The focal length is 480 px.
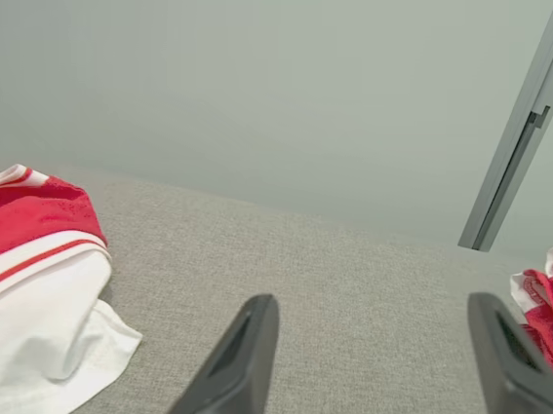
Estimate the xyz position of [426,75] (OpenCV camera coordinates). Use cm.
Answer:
(21.0, -18.7, 67.6)

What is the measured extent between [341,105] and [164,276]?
1.490 feet

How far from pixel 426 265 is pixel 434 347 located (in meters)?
0.126

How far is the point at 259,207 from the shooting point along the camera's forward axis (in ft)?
1.553

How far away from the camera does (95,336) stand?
24.3 cm

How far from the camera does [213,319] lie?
11.28 inches

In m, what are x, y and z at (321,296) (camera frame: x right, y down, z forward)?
(0.030, 0.061, 0.324)

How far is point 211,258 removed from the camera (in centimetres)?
35.0

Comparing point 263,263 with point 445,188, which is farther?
point 445,188

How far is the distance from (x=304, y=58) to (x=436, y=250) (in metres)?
0.357

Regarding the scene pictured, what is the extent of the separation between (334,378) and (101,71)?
0.587 m

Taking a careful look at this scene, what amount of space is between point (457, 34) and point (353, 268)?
0.441 metres

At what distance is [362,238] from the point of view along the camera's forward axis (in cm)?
44.0

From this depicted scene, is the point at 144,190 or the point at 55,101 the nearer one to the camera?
the point at 144,190

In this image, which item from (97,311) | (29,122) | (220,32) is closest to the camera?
(97,311)

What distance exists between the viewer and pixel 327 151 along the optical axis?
0.728 meters

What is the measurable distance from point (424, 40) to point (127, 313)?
1.813ft

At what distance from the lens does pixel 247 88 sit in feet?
2.306

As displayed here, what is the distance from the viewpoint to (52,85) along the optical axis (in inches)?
28.47

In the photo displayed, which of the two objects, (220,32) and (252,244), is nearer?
(252,244)

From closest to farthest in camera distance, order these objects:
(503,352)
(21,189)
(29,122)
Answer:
1. (503,352)
2. (21,189)
3. (29,122)

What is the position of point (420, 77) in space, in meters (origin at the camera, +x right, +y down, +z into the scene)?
(0.202, -0.184, 0.678)

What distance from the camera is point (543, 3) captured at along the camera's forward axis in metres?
0.626
